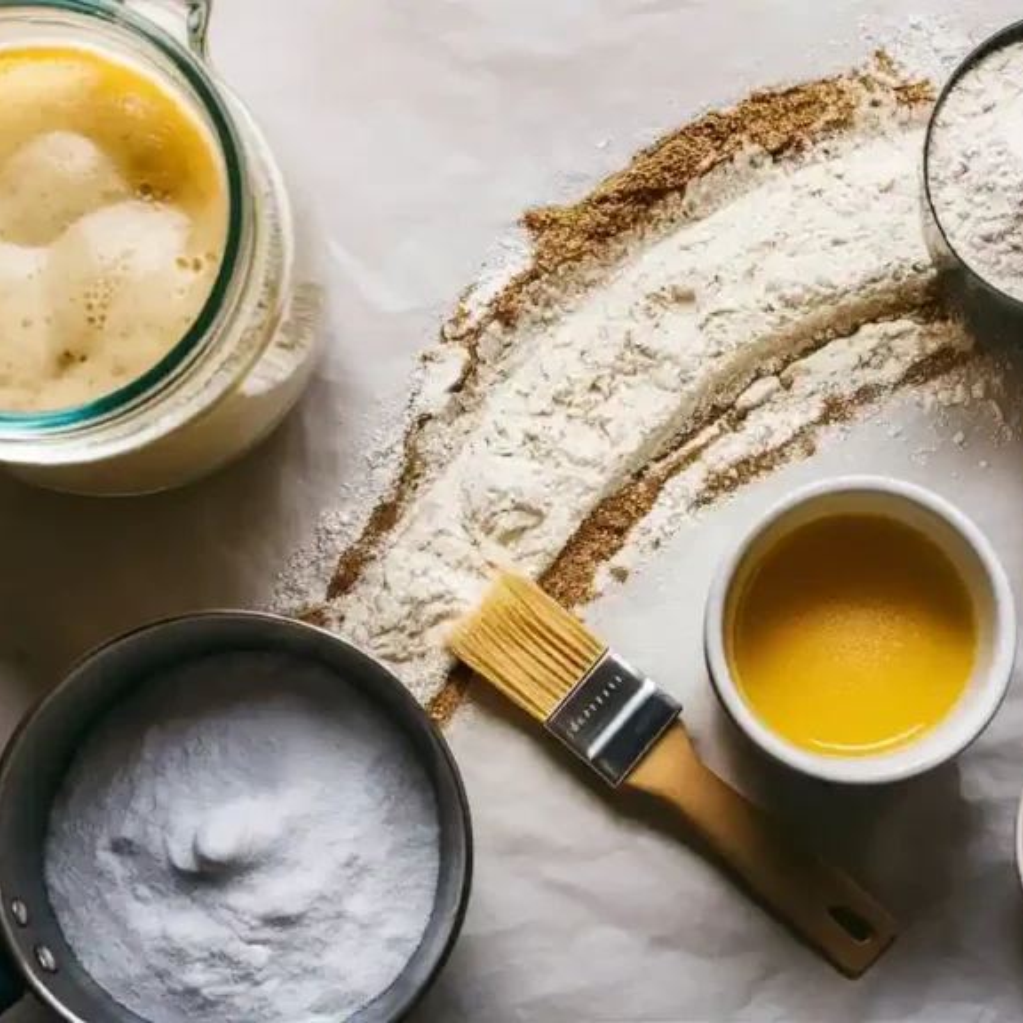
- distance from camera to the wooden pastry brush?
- 68.5cm.
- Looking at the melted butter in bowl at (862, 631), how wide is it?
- 8.7cm.
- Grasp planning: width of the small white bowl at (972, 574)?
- 8.7cm.
